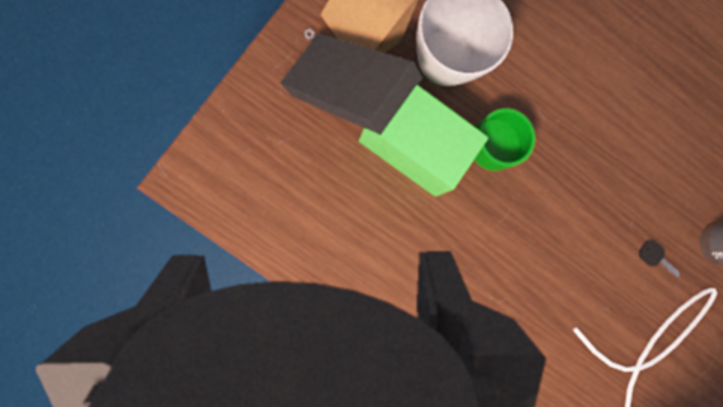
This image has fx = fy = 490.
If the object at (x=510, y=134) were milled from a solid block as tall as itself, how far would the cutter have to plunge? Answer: 33 mm
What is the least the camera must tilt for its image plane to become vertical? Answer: 83 degrees
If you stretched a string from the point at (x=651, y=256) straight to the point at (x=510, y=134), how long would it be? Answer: 221 mm
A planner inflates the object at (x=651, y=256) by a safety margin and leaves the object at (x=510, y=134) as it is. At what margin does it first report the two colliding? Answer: 182 mm
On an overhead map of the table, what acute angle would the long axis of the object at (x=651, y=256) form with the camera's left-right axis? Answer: 40 degrees
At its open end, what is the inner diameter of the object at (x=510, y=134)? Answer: 56 mm
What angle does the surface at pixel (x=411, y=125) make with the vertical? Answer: 90 degrees
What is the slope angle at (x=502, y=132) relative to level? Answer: 1 degree
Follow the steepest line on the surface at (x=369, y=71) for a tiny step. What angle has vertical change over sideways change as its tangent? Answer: 40 degrees
